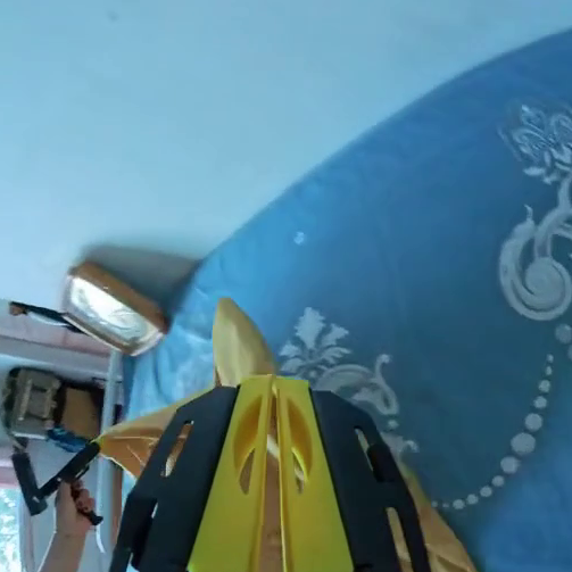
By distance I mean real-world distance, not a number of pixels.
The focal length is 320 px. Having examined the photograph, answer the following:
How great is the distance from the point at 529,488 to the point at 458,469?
0.09 metres

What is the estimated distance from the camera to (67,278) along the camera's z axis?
115.8 centimetres

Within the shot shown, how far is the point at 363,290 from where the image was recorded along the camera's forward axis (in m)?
0.52

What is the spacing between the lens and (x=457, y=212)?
42.9 cm

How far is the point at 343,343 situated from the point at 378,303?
0.282 ft

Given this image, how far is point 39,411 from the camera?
2.31 m

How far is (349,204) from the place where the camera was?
61.7 centimetres

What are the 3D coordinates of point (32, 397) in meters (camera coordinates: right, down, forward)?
(-2.419, 0.869, 2.317)

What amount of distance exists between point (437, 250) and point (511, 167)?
0.17 m

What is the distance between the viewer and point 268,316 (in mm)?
691

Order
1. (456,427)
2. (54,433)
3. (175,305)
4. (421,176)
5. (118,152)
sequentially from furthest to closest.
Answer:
(54,433), (175,305), (118,152), (421,176), (456,427)

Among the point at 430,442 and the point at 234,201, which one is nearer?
the point at 430,442

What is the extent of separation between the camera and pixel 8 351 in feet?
6.98

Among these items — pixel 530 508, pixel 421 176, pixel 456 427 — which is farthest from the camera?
pixel 421 176

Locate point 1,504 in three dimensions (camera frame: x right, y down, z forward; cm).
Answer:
(-358.2, 233.6, 228.5)

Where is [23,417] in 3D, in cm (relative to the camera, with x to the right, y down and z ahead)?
(-247.8, 102.9, 218.3)

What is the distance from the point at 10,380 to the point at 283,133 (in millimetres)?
3398

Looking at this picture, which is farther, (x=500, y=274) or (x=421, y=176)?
(x=421, y=176)

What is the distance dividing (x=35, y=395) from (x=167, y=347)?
238.8cm

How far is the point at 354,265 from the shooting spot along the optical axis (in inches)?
21.68

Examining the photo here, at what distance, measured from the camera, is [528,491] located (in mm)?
225

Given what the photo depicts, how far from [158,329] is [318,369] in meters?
0.82

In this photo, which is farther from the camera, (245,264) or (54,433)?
(54,433)
